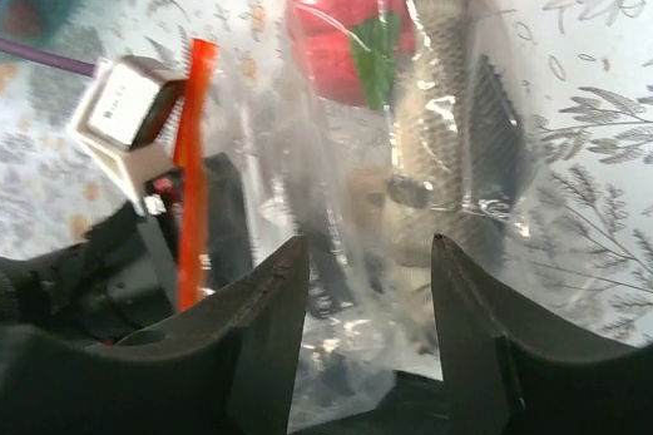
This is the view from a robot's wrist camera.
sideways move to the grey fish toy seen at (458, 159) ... Right: 3.9 centimeters
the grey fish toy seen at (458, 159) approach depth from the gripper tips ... 7.1 centimeters
